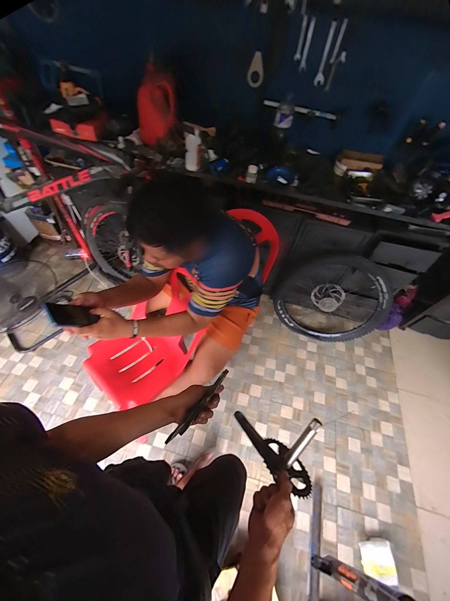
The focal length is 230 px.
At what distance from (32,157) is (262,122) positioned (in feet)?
3.942

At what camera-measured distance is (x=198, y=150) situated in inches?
42.47

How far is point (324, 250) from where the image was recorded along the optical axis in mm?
1318

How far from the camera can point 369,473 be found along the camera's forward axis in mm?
1222

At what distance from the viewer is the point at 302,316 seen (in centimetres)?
169.1

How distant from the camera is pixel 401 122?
1116 millimetres

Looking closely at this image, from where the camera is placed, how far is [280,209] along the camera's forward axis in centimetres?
123.6

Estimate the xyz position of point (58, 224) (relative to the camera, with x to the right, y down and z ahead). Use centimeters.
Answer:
(-129.4, -59.2, 177.7)

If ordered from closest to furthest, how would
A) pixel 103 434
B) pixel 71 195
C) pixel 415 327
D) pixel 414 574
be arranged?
1. pixel 103 434
2. pixel 414 574
3. pixel 71 195
4. pixel 415 327

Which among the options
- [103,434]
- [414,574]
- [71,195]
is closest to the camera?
[103,434]

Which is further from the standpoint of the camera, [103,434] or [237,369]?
[237,369]

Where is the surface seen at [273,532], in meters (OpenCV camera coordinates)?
(0.086, 0.411, 0.405)

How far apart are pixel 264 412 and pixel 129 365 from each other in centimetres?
83.5

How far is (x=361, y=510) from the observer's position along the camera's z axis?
3.781 feet

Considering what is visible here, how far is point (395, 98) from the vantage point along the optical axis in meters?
1.066

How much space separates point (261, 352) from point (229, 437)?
554mm

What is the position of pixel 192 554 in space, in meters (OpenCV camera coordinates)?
(-0.063, 0.483, 0.435)

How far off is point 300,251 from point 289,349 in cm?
68.0

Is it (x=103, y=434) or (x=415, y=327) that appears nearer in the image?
(x=103, y=434)

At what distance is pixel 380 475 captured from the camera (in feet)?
4.023

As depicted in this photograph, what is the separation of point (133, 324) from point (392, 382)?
1.662 m

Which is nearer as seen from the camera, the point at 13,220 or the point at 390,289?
the point at 390,289

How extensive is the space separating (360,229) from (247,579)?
1.417 metres
